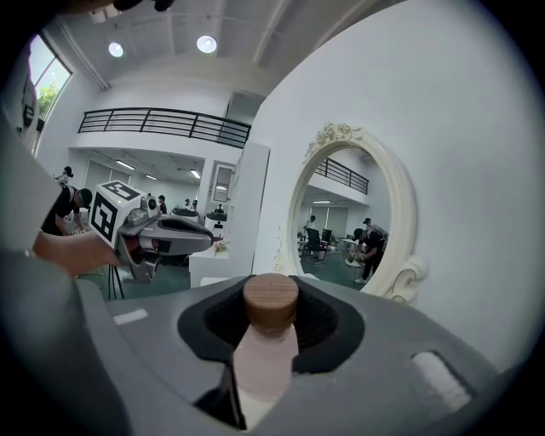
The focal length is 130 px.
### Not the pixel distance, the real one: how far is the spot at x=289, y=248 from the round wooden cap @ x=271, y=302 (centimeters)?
About 56.3 cm.

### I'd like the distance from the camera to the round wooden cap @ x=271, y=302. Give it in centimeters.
The round wooden cap @ x=271, y=302 sits about 6.9 cm away.

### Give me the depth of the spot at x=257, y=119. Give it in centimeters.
Somewhere near 235.2 cm.

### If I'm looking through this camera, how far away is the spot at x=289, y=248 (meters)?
Around 0.616 m.

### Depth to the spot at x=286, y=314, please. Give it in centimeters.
7.0 cm from the camera.

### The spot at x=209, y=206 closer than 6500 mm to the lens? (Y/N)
Y.

